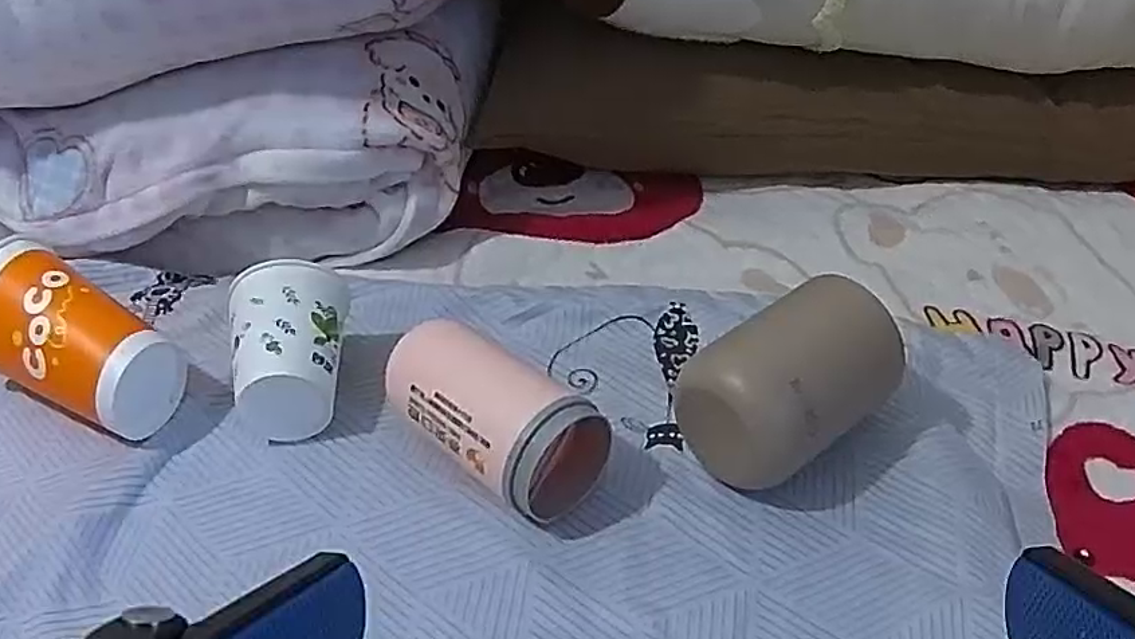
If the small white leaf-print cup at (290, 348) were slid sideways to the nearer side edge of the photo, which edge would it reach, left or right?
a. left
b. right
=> a
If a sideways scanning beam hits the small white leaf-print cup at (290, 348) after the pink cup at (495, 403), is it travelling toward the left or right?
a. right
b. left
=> b
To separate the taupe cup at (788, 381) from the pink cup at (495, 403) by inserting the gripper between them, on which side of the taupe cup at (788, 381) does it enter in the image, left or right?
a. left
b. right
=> a
